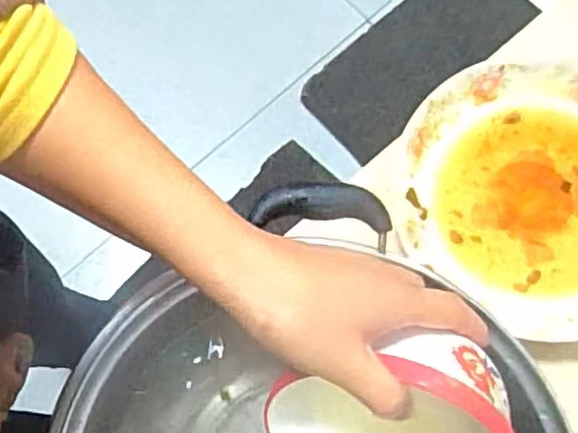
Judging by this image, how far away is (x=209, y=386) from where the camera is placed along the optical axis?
16.66 inches

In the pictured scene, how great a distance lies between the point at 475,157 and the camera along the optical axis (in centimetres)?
52.0

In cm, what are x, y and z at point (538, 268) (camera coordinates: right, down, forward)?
(17.3, 3.8, 49.5)

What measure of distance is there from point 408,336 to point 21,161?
193 millimetres

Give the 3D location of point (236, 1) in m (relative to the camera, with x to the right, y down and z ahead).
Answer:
(-0.111, -0.432, 1.401)

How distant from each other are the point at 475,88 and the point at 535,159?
0.224 ft

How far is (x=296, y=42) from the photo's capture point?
1.353 m

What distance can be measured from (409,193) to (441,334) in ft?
0.595

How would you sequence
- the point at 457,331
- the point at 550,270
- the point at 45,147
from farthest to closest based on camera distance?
the point at 550,270 → the point at 457,331 → the point at 45,147

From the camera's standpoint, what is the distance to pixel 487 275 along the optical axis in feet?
1.613

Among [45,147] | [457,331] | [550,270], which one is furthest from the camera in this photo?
[550,270]

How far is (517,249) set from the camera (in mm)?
499

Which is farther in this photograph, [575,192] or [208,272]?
[575,192]

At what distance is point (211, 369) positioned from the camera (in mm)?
429

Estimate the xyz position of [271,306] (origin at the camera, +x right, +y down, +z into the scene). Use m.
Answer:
(-0.008, 0.038, 0.282)

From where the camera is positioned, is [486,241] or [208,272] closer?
[208,272]

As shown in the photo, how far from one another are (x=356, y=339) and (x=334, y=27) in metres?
1.147

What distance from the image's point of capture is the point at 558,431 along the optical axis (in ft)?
1.192

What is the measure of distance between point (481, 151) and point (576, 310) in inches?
5.17

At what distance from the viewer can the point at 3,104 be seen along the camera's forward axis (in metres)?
0.246

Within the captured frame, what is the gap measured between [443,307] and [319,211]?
95 millimetres

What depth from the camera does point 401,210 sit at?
495 mm

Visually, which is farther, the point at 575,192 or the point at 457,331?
the point at 575,192
